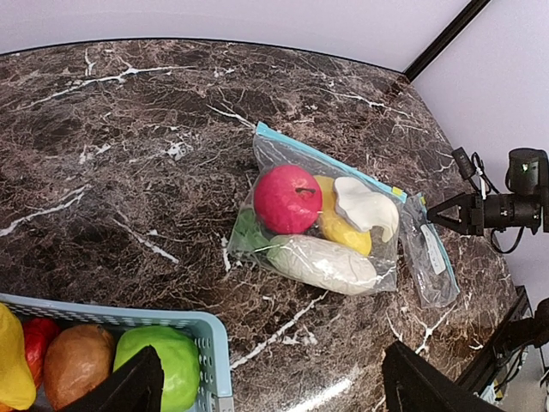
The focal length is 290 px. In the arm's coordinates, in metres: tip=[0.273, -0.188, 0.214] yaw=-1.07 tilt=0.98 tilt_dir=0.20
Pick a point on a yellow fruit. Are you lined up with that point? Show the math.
Yellow fruit: at (336, 229)
Where the gripper would land if lowered straight down: (199, 356)
Gap right in the image ≈ 0.149 m
Gap up in the image ≈ 0.139 m
Image right, in the arm's axes = (cos(yaw), sin(yaw)) = (cos(-1.07), sin(-1.07)) = (0.480, -0.877)
Image up, in the arm's axes = (-sin(yaw), cos(yaw)) = (0.877, 0.480)
Move = gap right × image right + gap up × image up = 0.149 × (0.480, -0.877) + 0.139 × (0.877, 0.480) = (0.193, -0.064) m
Goal = tip + move = (0.273, -0.188) + (0.193, -0.064) = (0.466, -0.252) m
Length of the move = √(0.193² + (-0.064)²) = 0.203 m
Lined up (within 0.02 m)? 0.203 ≥ 0.02, so no
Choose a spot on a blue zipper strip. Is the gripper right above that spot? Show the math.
Blue zipper strip: at (263, 130)
Where the gripper would land if lowered straight down: (199, 356)
Gap right in the image ≈ 0.060 m
Gap up in the image ≈ 0.262 m
Image right, in the arm's axes = (cos(yaw), sin(yaw)) = (cos(-1.07), sin(-1.07)) = (0.480, -0.877)
Image up, in the arm's axes = (-sin(yaw), cos(yaw)) = (0.877, 0.480)
Move = gap right × image right + gap up × image up = 0.060 × (0.480, -0.877) + 0.262 × (0.877, 0.480) = (0.259, 0.073) m
Goal = tip + move = (0.273, -0.188) + (0.259, 0.073) = (0.532, -0.115) m
Length of the move = √(0.259² + 0.073²) = 0.269 m
Lined up (within 0.02 m)? 0.269 ≥ 0.02, so no
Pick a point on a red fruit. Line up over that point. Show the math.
Red fruit: at (288, 193)
Where the gripper would land if lowered straight down: (199, 356)
Gap right in the image ≈ 0.079 m
Gap up in the image ≈ 0.161 m
Image right, in the arm's axes = (cos(yaw), sin(yaw)) = (cos(-1.07), sin(-1.07)) = (0.480, -0.877)
Image up, in the arm's axes = (-sin(yaw), cos(yaw)) = (0.877, 0.480)
Move = gap right × image right + gap up × image up = 0.079 × (0.480, -0.877) + 0.161 × (0.877, 0.480) = (0.179, 0.008) m
Goal = tip + move = (0.273, -0.188) + (0.179, 0.008) = (0.452, -0.180) m
Length of the move = √(0.179² + 0.008²) = 0.179 m
Already lined up (within 0.02 m)? 0.179 ≥ 0.02, so no
